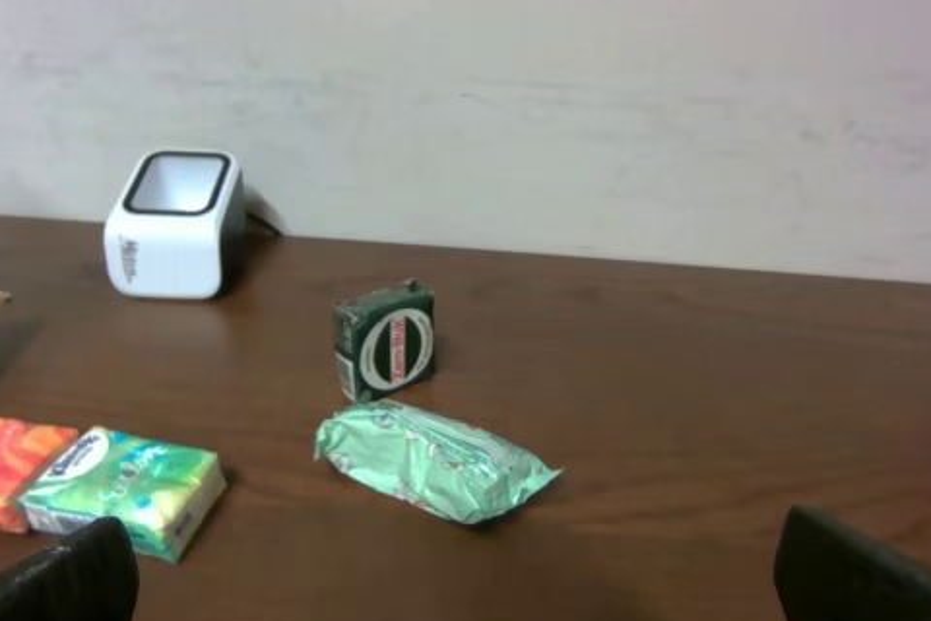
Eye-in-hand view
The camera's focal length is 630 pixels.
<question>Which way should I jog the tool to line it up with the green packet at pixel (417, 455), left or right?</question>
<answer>Left.</answer>
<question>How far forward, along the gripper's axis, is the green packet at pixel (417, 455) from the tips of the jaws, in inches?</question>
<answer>Around 7.4 in to go.</answer>
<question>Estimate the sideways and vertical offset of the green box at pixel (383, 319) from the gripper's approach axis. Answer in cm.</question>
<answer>Shift 3.8 cm to the left and 7.0 cm down.</answer>
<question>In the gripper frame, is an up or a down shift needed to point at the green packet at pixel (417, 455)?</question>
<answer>It's down.</answer>
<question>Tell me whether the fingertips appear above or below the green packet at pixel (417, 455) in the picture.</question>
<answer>In the picture, the fingertips are below the green packet at pixel (417, 455).</answer>
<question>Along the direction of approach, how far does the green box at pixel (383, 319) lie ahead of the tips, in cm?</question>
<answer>27.1 cm more.</answer>
